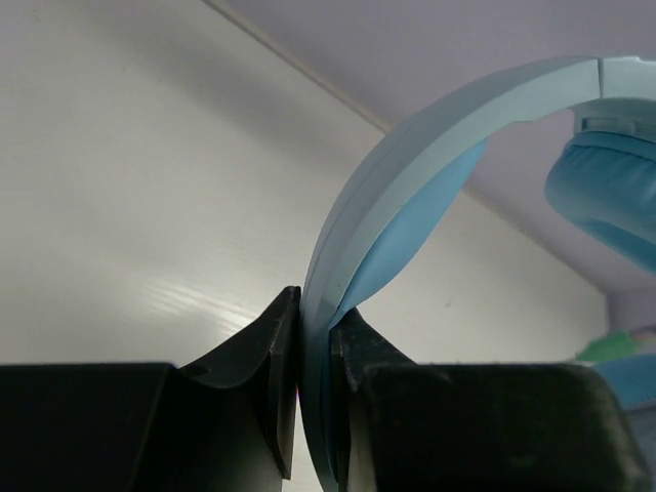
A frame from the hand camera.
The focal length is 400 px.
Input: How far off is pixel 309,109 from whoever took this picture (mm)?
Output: Approx. 473 mm.
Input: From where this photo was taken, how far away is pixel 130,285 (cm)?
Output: Approx. 31 cm.
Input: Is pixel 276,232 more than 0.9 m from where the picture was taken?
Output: No.
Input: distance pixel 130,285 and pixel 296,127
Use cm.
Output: Approx. 25 cm.
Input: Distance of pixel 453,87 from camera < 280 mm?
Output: No.
